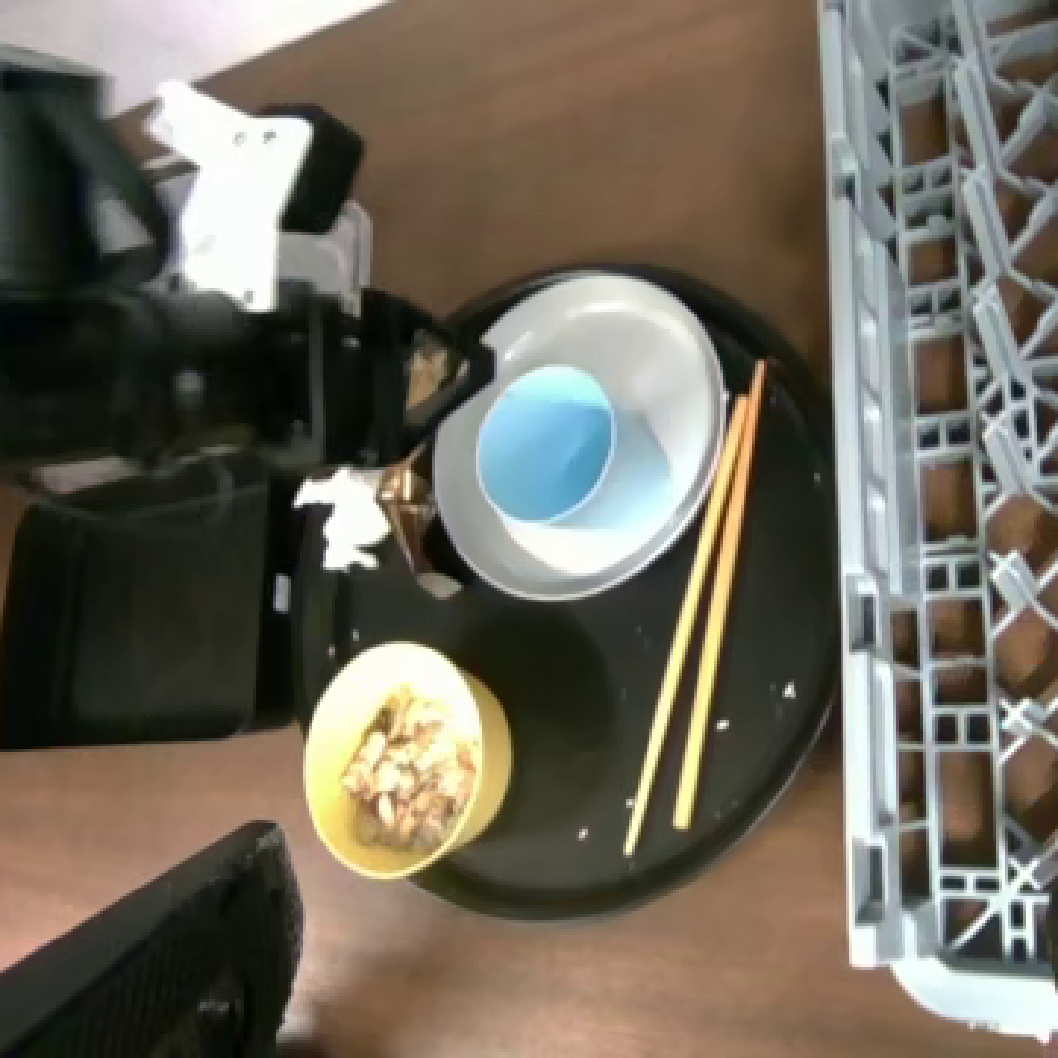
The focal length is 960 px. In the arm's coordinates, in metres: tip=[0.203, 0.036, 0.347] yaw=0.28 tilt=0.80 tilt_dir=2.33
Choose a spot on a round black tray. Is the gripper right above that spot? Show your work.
Round black tray: pixel (565, 656)
Spot straight below the gripper: (1019, 806)
Error right in the image ≈ -0.229 m
Error up in the image ≈ 0.076 m
Image right, in the arm's axes = (cos(yaw), sin(yaw)) = (cos(0.28), sin(0.28)) = (0.961, 0.276)
Image up, in the arm's axes = (-sin(yaw), cos(yaw)) = (-0.276, 0.961)
Move = error right × image right + error up × image up = -0.229 × (0.961, 0.276) + 0.076 × (-0.276, 0.961) = (-0.241, 0.010) m
Goal = tip + move = (0.203, 0.036) + (-0.241, 0.010) = (-0.038, 0.046) m
Length of the move = √((-0.241)² + 0.010²) = 0.241 m
Lined up (within 0.02 m)? 0.241 ≥ 0.02, so no
